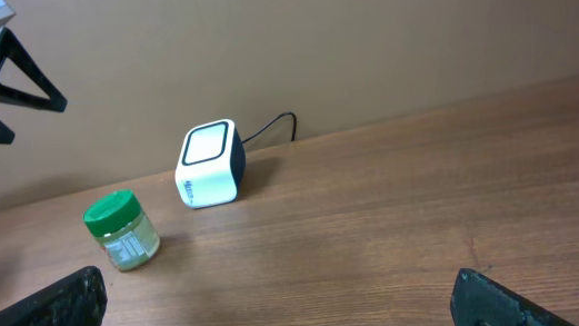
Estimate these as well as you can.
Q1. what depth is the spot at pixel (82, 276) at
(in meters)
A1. I'd estimate 0.085 m.

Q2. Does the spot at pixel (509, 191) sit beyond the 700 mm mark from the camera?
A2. No

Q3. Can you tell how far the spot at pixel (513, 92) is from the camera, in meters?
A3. 0.555 m, roughly.

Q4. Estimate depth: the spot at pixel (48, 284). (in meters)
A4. It's about 0.484 m away.

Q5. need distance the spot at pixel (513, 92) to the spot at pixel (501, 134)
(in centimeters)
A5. About 13.0 cm.

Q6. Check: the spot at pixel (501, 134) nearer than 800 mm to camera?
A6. Yes

